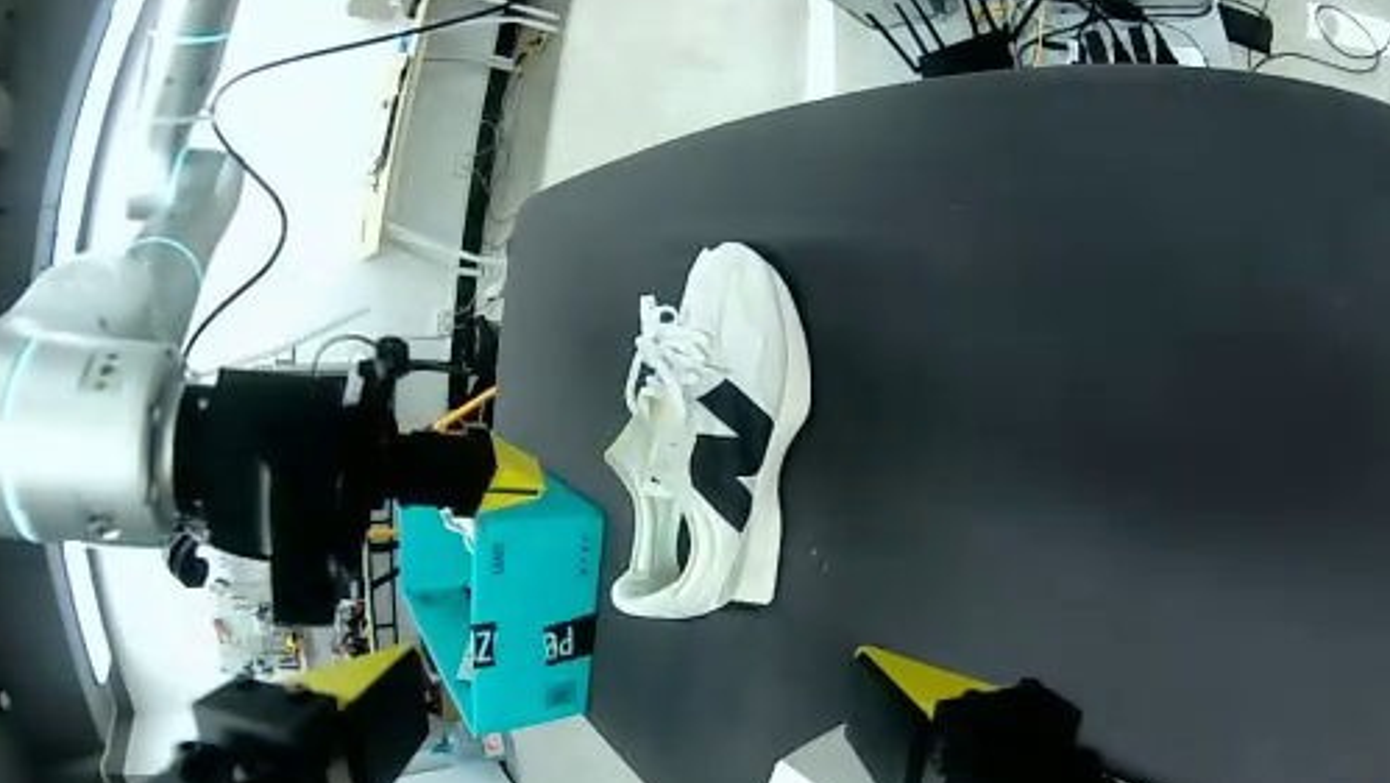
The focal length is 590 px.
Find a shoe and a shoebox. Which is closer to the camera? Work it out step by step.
Shoe: pixel (717, 374), depth: about 40.3 cm
Shoebox: pixel (500, 583), depth: about 60.9 cm
Comparison: 40.3 < 60.9
Answer: shoe
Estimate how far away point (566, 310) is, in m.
0.74
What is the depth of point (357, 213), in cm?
285.5
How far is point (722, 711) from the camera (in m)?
0.50
